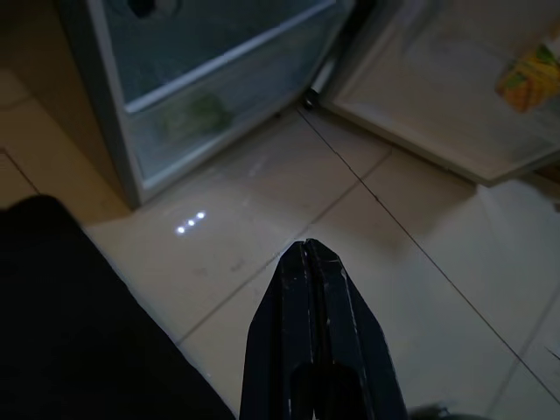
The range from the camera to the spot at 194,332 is 63.1 centimeters.
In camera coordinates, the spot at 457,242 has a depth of 88.2 centimeters.
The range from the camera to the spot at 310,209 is 80.4 centimeters.
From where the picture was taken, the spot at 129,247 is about 64.0 centimeters away.
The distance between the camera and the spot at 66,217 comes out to 61.5 centimeters.
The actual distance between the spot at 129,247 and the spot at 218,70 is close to 36.6 centimeters.
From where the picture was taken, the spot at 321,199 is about 82.0 centimeters away.
